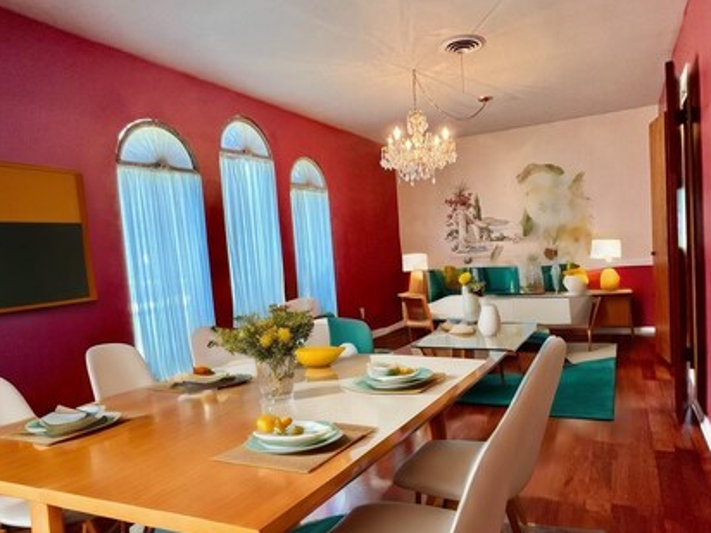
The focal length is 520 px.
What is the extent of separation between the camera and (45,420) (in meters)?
1.69

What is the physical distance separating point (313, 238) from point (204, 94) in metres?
1.96

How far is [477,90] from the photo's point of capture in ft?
16.7

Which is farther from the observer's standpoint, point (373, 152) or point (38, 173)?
point (373, 152)

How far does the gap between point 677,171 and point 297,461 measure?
10.4ft

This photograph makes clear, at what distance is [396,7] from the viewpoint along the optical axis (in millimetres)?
3209

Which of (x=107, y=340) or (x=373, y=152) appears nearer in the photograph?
(x=107, y=340)

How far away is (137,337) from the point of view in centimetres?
388

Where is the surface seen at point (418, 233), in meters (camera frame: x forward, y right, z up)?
(7.76, 0.97, 0.48)

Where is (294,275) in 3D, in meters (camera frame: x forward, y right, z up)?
(5.57, -0.61, -0.09)

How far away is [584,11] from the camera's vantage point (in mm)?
3325

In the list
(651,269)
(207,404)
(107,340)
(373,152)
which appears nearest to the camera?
(207,404)

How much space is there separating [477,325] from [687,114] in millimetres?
2059

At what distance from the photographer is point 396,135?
438cm

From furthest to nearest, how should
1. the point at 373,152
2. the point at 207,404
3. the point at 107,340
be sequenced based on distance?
the point at 373,152 → the point at 107,340 → the point at 207,404

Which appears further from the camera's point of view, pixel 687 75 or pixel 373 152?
pixel 373 152

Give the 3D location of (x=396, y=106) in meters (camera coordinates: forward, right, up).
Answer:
(5.49, 0.45, 1.67)

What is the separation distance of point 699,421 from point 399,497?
2011 millimetres

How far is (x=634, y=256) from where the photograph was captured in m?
6.20

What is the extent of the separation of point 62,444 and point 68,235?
2.21 m

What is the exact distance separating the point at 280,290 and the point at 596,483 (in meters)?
3.53

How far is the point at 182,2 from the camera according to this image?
3.14 m

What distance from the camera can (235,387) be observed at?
2.08 m
